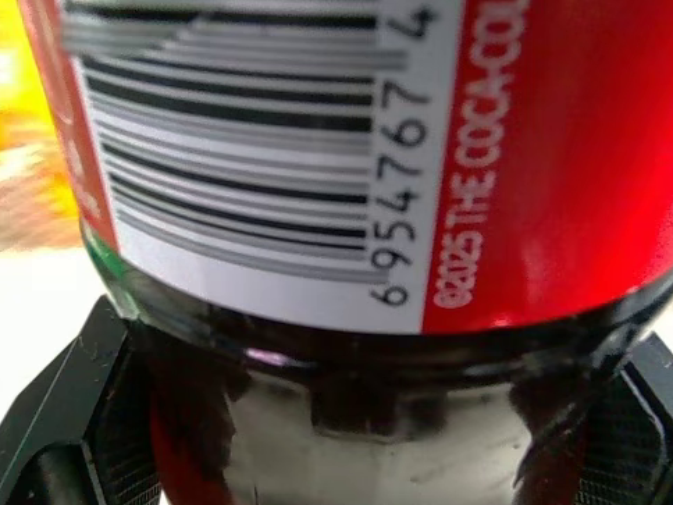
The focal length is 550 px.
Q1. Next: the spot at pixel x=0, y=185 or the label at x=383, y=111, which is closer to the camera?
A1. The label at x=383, y=111

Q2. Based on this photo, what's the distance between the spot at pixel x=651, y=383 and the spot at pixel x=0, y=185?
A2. 12.5 in

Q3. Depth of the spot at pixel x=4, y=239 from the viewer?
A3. 10.1 in

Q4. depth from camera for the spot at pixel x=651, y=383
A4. 2.6 in

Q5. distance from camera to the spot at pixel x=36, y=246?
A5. 9.9 in

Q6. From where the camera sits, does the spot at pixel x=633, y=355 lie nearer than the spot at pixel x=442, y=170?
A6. No

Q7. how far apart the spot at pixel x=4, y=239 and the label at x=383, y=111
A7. 10.6 in

